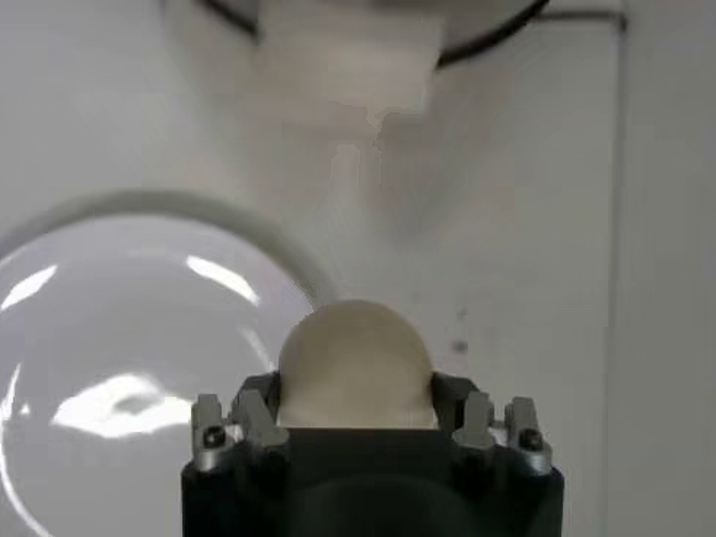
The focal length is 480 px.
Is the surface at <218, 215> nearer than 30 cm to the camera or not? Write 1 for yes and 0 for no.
0
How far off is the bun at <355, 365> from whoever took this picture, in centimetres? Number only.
21.3
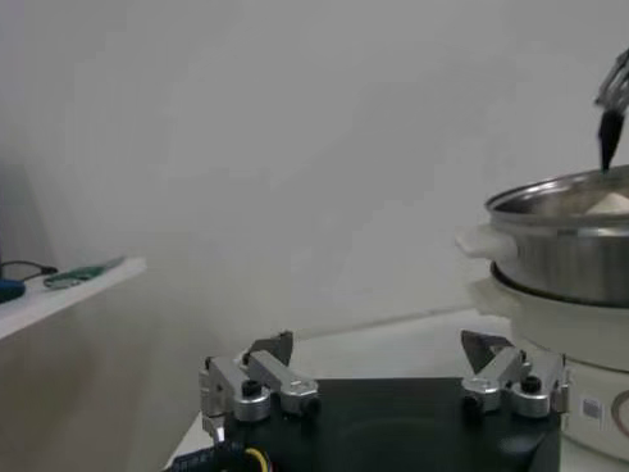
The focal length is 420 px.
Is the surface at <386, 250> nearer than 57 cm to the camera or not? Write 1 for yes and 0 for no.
0
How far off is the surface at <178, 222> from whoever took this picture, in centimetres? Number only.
76.3
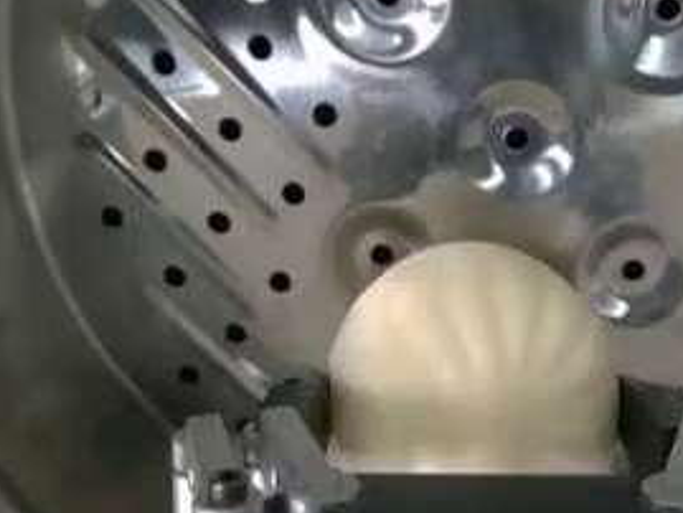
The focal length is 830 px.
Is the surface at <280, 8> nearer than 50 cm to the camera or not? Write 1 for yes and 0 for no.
1
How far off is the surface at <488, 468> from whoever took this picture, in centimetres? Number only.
22.3
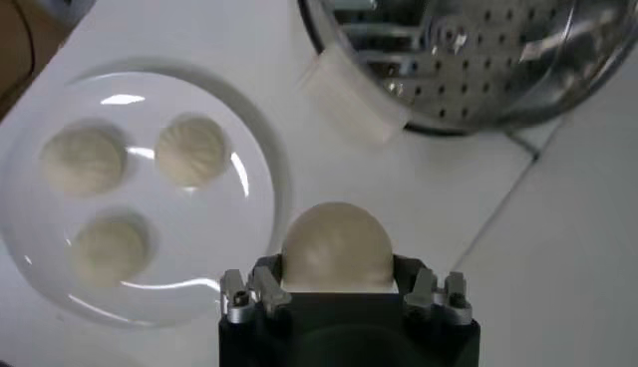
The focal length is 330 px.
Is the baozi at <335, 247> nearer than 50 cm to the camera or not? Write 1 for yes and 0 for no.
1
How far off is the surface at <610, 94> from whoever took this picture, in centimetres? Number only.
51.3
